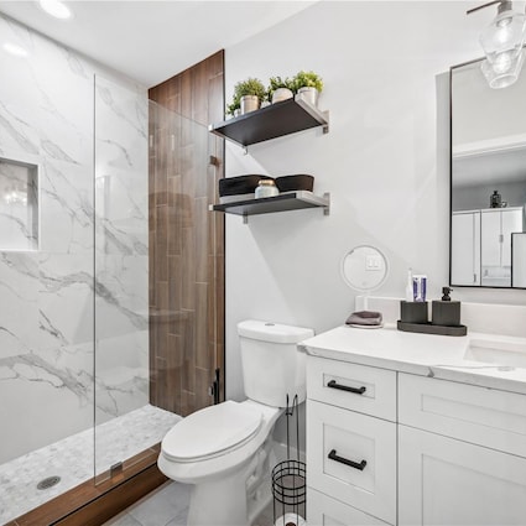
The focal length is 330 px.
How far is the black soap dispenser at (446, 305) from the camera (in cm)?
125.5
